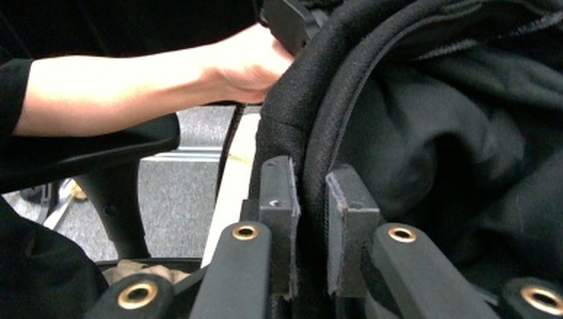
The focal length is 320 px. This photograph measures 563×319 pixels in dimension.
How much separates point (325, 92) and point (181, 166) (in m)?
1.250

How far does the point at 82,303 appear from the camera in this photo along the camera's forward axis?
311 millimetres

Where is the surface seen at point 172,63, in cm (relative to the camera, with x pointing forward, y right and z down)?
(30.6, -10.7, -9.4)

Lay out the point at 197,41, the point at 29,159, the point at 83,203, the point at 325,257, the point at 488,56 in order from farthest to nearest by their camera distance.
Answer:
the point at 83,203 > the point at 197,41 > the point at 29,159 > the point at 488,56 > the point at 325,257

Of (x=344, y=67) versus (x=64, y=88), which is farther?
(x=64, y=88)

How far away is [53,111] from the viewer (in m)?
0.327

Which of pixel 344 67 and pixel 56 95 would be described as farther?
pixel 56 95

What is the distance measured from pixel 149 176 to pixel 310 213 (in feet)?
4.171

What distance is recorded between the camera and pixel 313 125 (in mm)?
97

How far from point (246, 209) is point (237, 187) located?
0.304m

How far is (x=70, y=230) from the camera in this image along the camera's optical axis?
1128 millimetres

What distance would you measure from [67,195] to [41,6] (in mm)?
775

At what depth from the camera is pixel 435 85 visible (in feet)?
0.466

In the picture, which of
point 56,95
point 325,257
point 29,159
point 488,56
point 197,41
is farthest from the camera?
point 197,41

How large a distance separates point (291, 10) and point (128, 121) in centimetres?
24.2

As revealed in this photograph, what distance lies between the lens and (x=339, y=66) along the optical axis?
0.313 ft

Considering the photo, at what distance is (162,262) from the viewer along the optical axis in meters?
0.484

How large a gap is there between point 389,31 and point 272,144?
4.8cm

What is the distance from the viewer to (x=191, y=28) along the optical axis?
73.3cm

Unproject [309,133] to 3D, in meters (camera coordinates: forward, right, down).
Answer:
(0.098, 0.008, -0.008)

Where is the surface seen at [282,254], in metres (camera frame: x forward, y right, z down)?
(0.078, 0.000, 0.023)

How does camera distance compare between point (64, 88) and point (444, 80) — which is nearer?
point (444, 80)

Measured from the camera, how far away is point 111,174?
1.385ft
